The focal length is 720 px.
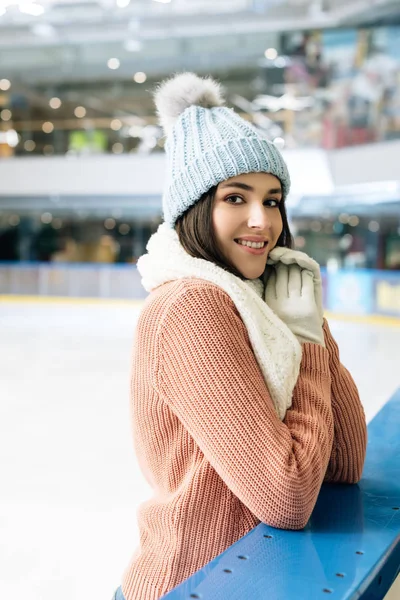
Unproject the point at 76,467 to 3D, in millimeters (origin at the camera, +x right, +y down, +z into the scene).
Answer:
(-698, 946, 4055)

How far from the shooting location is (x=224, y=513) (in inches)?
49.4

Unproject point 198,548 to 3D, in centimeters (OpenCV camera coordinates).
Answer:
(0, 43, 124)

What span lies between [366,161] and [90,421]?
1062 centimetres

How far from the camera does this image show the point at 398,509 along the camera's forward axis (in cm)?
141

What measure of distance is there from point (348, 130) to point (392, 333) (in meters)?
5.87

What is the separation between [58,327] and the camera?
36.6 feet

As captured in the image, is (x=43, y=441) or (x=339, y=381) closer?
(x=339, y=381)

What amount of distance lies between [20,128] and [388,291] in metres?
11.6

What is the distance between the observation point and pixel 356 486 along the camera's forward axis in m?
1.54

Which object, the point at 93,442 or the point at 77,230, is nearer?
the point at 93,442

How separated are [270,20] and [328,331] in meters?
16.2

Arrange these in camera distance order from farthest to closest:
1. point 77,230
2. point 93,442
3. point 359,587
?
point 77,230 → point 93,442 → point 359,587

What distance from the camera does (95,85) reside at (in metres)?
19.3

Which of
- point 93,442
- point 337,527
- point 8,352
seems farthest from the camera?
point 8,352

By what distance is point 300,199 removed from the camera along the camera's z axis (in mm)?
16000

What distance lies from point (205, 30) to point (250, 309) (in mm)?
17034

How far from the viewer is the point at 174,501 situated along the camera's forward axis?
1250mm

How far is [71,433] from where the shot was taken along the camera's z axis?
4.79 metres

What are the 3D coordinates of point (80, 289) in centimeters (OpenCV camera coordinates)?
(-270, -24, 1623)

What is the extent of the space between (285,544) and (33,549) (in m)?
2.02

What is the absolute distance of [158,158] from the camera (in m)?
17.2

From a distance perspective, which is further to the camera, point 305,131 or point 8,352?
point 305,131
